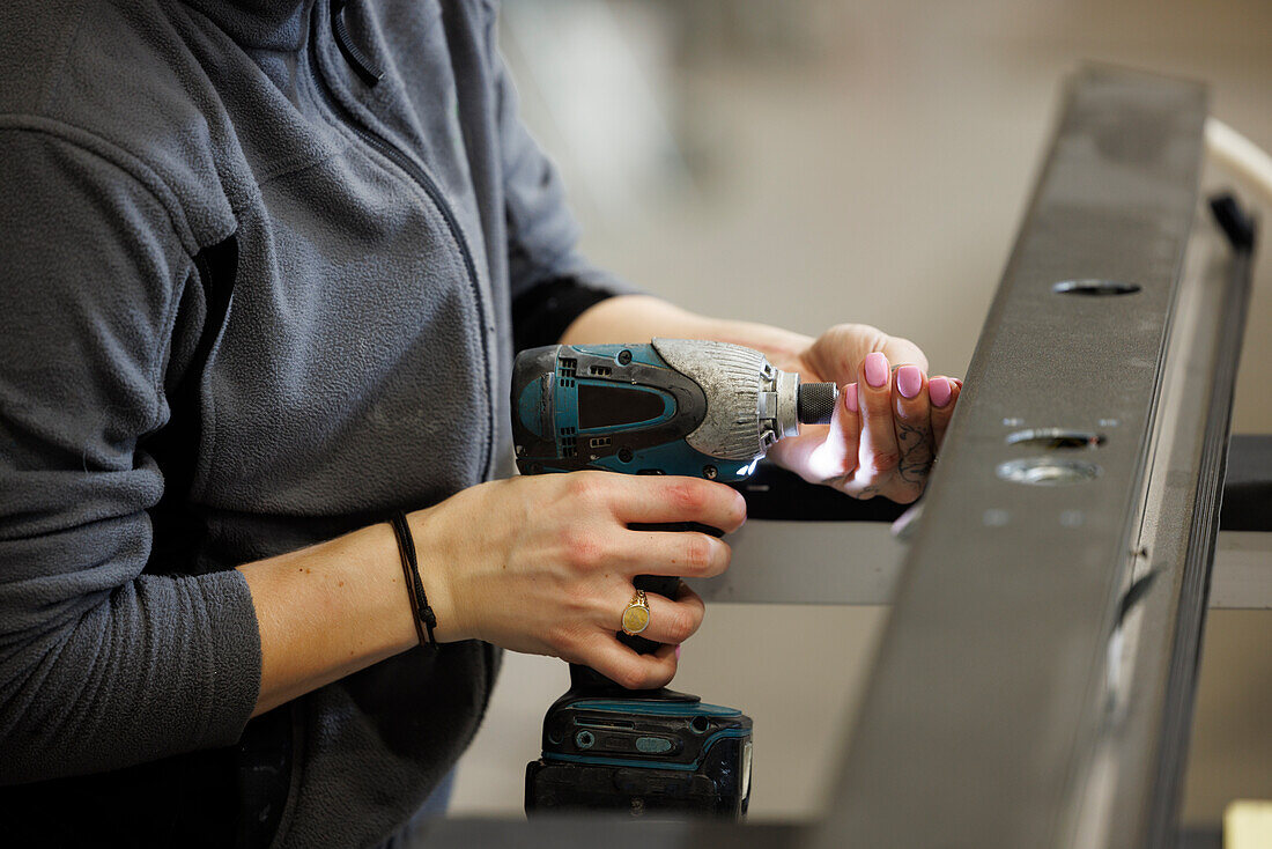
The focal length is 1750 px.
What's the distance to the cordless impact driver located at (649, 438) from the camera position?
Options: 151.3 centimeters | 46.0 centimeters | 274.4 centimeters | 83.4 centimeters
83.4 centimeters
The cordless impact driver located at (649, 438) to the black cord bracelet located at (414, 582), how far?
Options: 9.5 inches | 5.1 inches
5.1 inches
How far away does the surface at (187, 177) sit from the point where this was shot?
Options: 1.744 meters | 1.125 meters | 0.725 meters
0.725 meters
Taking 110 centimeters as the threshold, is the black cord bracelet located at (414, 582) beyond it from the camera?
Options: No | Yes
No
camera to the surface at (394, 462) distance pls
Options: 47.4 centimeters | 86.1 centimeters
86.1 centimeters
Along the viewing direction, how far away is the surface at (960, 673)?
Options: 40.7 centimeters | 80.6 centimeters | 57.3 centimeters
57.3 centimeters
